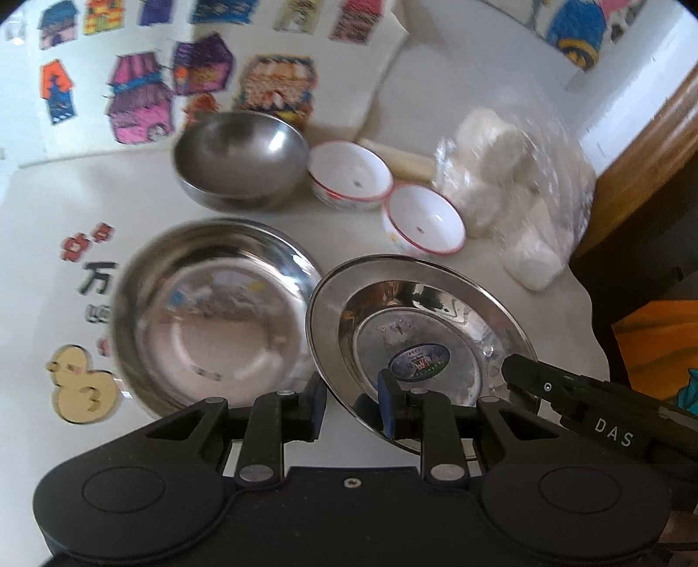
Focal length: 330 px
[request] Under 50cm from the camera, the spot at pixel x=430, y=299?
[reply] Yes.
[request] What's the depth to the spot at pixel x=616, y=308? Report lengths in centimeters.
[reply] 51.8cm, roughly.
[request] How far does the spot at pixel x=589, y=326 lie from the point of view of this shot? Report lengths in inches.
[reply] Somewhere near 14.8in.
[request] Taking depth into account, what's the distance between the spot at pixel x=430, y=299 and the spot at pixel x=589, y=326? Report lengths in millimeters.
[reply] Around 330mm.
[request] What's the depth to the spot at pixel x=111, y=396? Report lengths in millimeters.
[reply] Roughly 181mm.
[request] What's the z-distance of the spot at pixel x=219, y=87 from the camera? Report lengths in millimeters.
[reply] 251mm, roughly.
